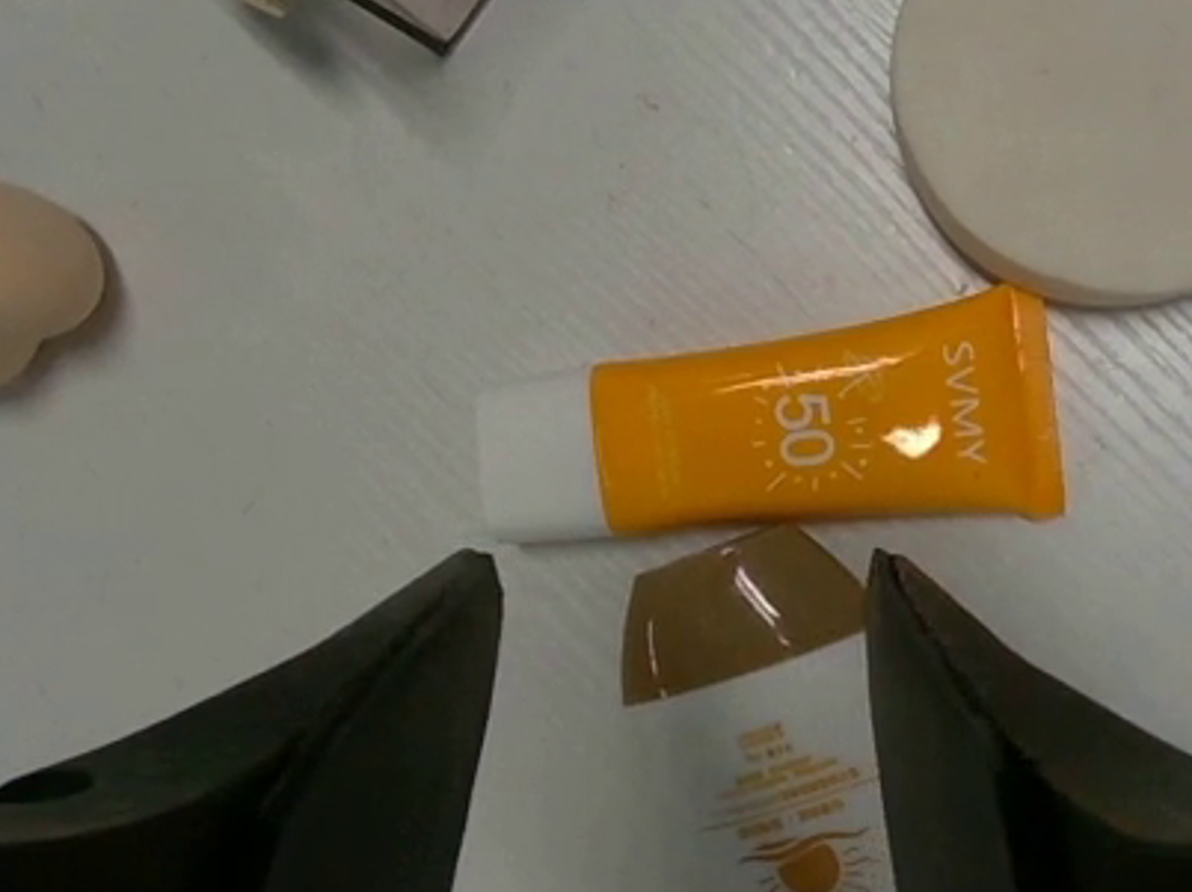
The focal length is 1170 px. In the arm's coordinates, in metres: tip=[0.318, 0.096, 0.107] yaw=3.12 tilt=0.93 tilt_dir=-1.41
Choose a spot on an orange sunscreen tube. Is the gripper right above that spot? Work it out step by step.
Orange sunscreen tube: pixel (917, 413)
Going straight down, the gripper lands at: (792, 546)
Error right in the picture ≈ 0.023 m
Error up in the picture ≈ 0.026 m
Picture right, in the arm's axes = (cos(yaw), sin(yaw)) = (cos(3.12), sin(3.12)) = (-1.000, 0.022)
Picture up, in the arm's axes = (-sin(yaw), cos(yaw)) = (-0.022, -1.000)
Move = error right * picture right + error up * picture up = 0.023 * (-1.000, 0.022) + 0.026 * (-0.022, -1.000) = (-0.024, -0.025) m
Target = tip + move = (0.318, 0.096) + (-0.024, -0.025) = (0.294, 0.071) m
Length of the move = sqrt((-0.024)^2 + (-0.025)^2) = 0.035 m
Lined up (within 0.02 m)? 0.035 >= 0.02, so no
